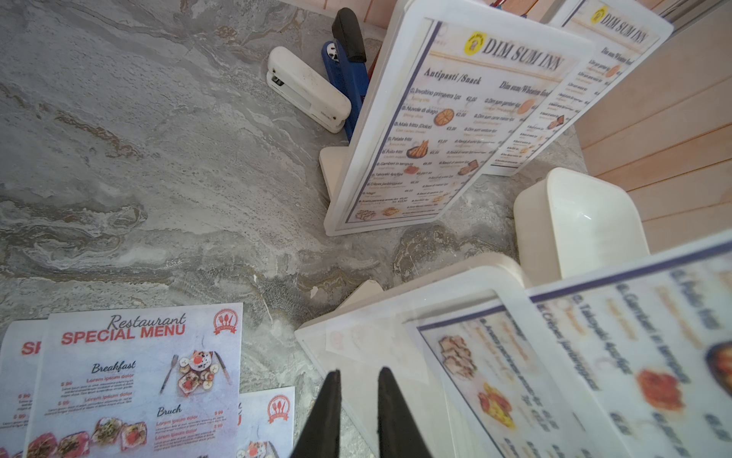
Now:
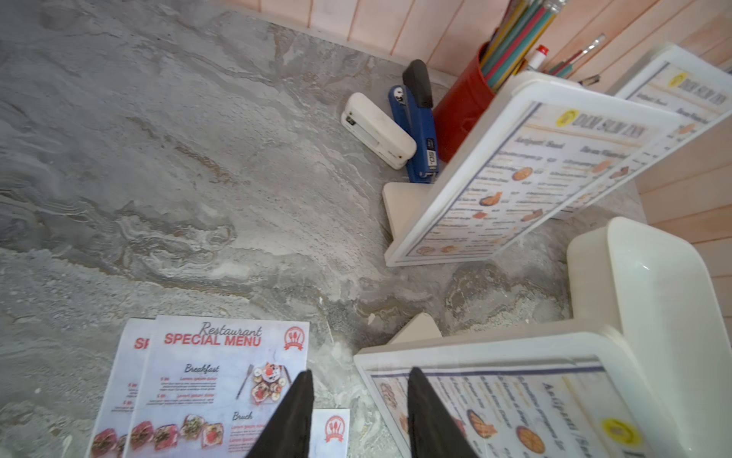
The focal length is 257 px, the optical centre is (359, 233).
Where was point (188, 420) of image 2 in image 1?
[101, 425]
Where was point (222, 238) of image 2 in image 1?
[129, 220]
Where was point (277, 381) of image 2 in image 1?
[208, 369]
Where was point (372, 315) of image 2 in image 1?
[314, 288]
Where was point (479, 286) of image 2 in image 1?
[428, 248]
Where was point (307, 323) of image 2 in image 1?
[240, 304]
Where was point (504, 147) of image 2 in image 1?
[415, 83]
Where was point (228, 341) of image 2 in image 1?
[144, 333]
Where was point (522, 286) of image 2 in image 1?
[471, 244]
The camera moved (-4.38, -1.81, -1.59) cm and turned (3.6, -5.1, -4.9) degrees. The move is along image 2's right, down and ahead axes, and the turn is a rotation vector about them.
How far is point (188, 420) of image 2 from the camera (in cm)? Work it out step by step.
Same point in image 1: (101, 425)
Lens distortion: small, but non-square pixels can throw off triangulation
Estimated depth ≈ 22.0 cm
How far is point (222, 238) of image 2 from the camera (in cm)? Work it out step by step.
Same point in image 1: (129, 220)
Lens distortion: small
With the camera's turn undone = (129, 220) rotated by (-3.6, 5.1, 4.9) degrees = (169, 219)
Shift in x = 169 − 222 = -53 px
Pixels from centre = 169 − 359 = -190 px
Depth = (focal length × move right − pixels from centre × move ahead) / shift = (257 × (-4.38) − (-190) × (-1.59)) / (-53) = (-1125.66 − 302.1) / (-53) = -1427.76 / (-53) = 26.9 cm
